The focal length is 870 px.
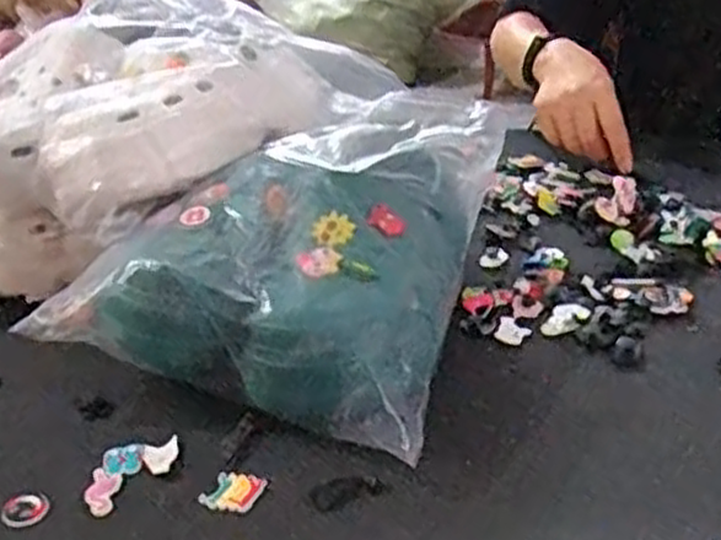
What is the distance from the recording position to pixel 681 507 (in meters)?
0.48

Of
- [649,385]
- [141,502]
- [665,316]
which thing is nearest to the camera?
[141,502]

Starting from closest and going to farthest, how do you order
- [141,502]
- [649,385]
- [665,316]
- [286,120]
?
[141,502] < [649,385] < [665,316] < [286,120]

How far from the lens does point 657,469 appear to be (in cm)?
49.9

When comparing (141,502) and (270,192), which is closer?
(141,502)

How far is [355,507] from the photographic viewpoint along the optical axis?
0.49 m

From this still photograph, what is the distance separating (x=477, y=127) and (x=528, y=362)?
0.19 metres

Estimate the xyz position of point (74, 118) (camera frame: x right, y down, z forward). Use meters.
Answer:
(-0.202, -0.107, 0.609)

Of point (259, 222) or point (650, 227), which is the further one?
point (650, 227)

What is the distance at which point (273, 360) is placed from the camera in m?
0.53

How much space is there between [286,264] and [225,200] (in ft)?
0.25

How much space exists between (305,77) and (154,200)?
8.00 inches

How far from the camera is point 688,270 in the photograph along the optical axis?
2.294 ft

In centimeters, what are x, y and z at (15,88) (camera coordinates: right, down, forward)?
(-27.9, -14.7, 69.6)

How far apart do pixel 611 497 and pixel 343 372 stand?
0.16 m

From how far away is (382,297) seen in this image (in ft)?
1.75

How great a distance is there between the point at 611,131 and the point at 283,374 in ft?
1.53

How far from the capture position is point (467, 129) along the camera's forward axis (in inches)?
26.62

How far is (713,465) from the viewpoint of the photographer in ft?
1.64

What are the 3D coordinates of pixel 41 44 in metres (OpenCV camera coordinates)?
(-0.262, -0.185, 0.707)

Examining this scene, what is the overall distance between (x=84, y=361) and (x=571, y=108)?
51.7 cm

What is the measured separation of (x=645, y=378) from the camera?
0.58 meters

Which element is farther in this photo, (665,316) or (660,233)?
(660,233)
